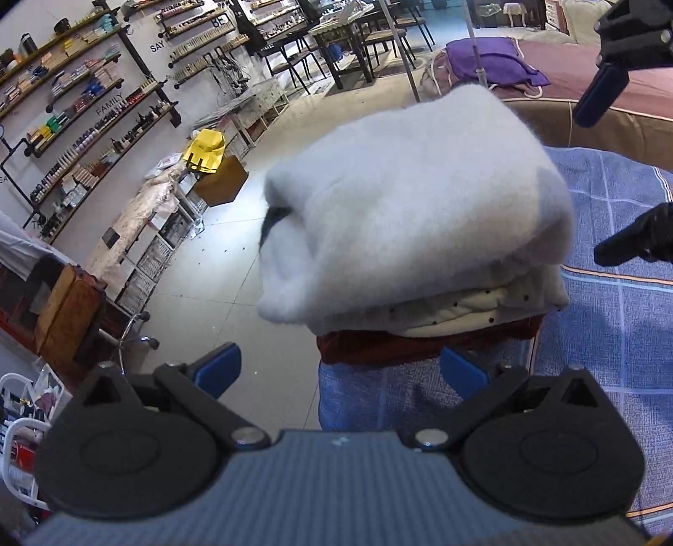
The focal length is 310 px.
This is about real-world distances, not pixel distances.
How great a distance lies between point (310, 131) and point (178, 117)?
1.097 m

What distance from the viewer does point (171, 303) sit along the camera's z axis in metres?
1.669

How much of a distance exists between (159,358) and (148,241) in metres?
0.787

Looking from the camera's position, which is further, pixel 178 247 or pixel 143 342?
pixel 178 247

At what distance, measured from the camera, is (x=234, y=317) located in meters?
1.424

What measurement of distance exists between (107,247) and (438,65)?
6.699 ft

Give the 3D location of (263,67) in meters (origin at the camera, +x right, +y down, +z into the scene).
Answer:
(-0.856, -2.269, 2.847)

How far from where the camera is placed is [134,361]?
1511 mm

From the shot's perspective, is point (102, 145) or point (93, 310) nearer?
point (93, 310)

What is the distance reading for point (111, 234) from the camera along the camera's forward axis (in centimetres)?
159.8

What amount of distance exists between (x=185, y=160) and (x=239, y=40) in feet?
5.473

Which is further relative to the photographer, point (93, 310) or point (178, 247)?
point (178, 247)

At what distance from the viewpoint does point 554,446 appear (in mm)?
50

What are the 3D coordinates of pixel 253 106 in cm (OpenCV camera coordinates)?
(-81.2, -155.8, 254.8)

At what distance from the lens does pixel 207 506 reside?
0.132 feet

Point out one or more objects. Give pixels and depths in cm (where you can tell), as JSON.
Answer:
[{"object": "folded fluffy white garment", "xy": [412, 202]}, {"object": "yellow bag", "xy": [206, 149], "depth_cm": 200.8}, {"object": "purple garment", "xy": [492, 59], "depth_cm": 85.7}, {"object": "red garment", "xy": [379, 351]}, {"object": "blue checked cloth", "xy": [623, 303]}]

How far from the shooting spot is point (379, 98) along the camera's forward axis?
7.808 feet

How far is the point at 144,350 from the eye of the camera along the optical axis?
1.536 m
